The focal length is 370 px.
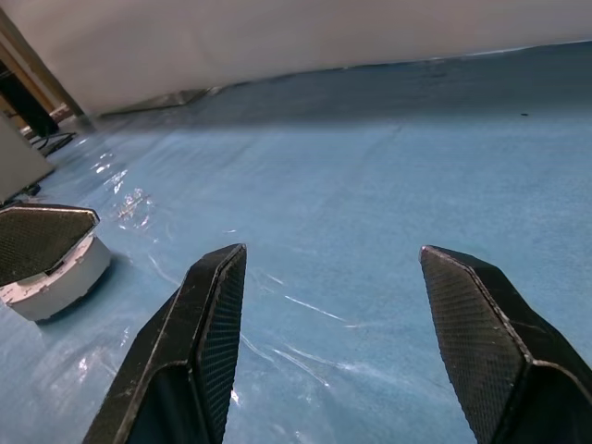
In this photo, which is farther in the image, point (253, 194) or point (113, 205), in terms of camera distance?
point (113, 205)

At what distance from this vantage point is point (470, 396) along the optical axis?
0.246 feet

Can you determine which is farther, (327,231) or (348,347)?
(327,231)

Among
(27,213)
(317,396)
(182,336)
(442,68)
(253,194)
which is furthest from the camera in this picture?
(442,68)

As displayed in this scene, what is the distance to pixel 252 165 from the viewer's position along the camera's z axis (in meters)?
0.416

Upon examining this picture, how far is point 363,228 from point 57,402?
233 millimetres

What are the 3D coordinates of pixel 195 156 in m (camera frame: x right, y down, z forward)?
(-0.135, -0.097, 0.512)

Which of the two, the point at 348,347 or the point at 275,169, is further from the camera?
the point at 275,169

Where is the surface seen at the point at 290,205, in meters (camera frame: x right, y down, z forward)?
(-0.001, -0.017, 0.319)

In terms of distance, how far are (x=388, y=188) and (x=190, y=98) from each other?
2.162ft

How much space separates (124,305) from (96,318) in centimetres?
2.5

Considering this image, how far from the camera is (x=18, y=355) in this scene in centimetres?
29.6

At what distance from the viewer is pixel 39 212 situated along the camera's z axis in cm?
12.6

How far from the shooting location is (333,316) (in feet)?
0.679

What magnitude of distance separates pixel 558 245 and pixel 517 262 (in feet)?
0.073

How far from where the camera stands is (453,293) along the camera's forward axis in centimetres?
8.3

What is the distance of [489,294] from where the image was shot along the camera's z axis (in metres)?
0.071

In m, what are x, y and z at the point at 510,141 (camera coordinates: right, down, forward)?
(0.164, -0.064, 0.271)

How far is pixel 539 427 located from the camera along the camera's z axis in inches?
2.40

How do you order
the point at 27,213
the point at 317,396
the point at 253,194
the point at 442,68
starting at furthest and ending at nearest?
the point at 442,68
the point at 253,194
the point at 317,396
the point at 27,213

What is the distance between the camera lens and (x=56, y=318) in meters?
0.318

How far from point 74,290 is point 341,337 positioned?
0.245 m

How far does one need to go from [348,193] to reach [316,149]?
104mm
